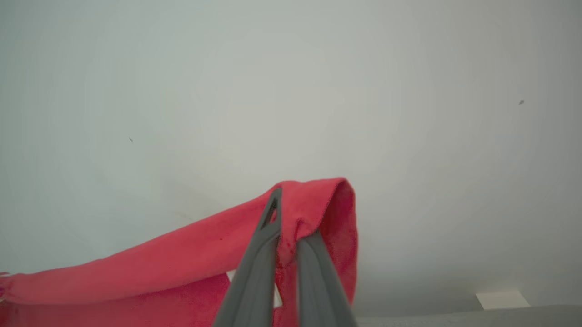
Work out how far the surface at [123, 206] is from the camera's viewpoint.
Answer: Maybe 45.8 cm.
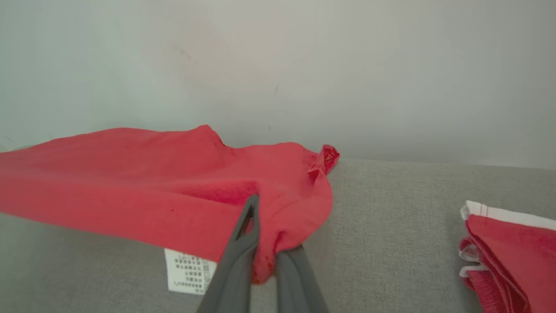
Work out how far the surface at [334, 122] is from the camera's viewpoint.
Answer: Maybe 49.1 cm.
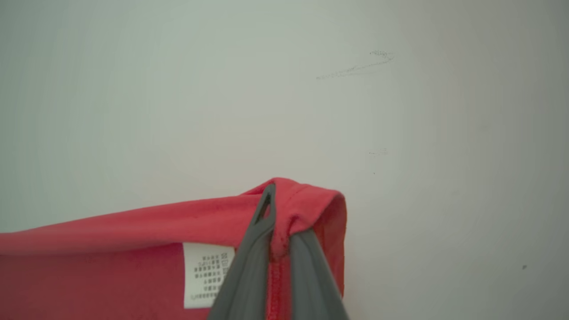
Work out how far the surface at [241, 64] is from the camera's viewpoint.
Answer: Maybe 34.0 cm.
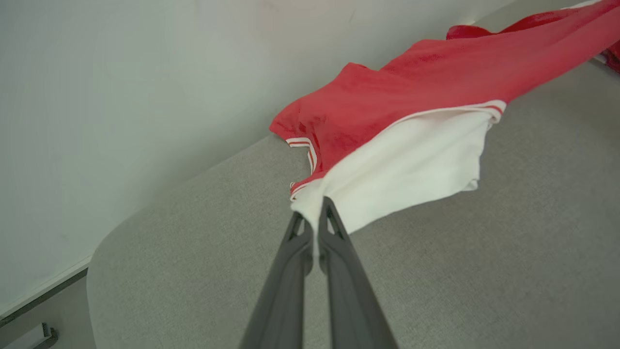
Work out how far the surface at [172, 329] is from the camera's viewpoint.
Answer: Maybe 26.7 cm.
